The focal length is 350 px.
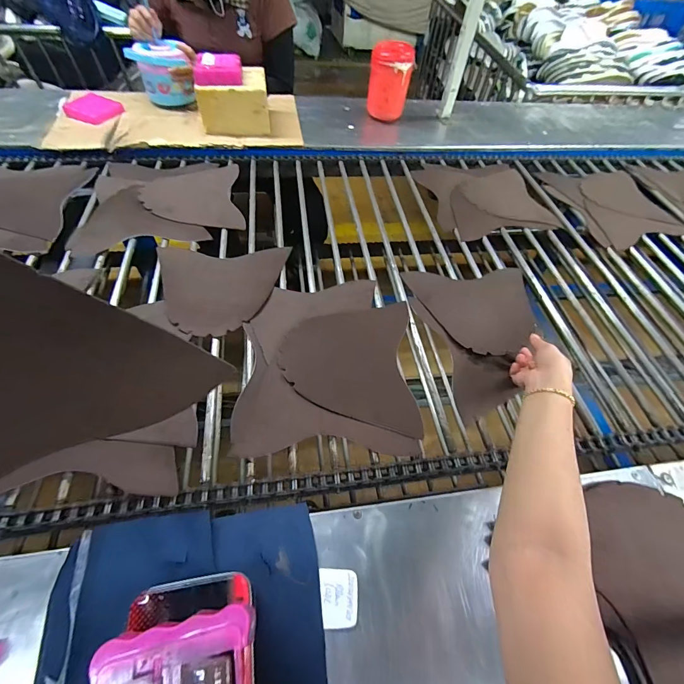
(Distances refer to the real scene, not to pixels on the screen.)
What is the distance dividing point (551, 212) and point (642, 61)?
3.150 ft

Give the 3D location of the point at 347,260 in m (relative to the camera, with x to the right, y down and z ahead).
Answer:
(0.017, -0.253, 1.105)

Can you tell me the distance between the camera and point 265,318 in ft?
2.030

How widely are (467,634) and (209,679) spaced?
0.270 metres

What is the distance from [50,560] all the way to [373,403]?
420 mm

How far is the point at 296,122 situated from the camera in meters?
0.991

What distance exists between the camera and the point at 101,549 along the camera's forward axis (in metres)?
0.380

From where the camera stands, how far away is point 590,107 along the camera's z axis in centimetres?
126.4

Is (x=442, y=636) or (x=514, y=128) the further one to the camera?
(x=514, y=128)

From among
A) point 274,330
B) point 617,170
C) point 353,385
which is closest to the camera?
point 353,385

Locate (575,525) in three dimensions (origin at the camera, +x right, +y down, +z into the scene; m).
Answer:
(0.214, 0.168, 0.324)

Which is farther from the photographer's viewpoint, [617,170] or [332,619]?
[617,170]

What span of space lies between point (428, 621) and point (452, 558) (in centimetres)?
6.9

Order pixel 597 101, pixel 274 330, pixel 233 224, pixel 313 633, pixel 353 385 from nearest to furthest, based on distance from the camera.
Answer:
pixel 313 633, pixel 353 385, pixel 274 330, pixel 233 224, pixel 597 101

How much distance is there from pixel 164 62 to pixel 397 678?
1.312 metres

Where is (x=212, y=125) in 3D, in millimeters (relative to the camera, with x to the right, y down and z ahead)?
(-325, -546, 894)

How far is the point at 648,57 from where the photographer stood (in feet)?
4.192

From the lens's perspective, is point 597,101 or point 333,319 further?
point 597,101

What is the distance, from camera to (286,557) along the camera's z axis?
40.4 cm

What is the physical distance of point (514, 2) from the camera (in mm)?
1451

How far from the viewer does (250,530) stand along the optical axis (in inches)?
16.20

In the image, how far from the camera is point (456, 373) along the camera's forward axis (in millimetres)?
595

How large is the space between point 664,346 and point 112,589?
2.957ft
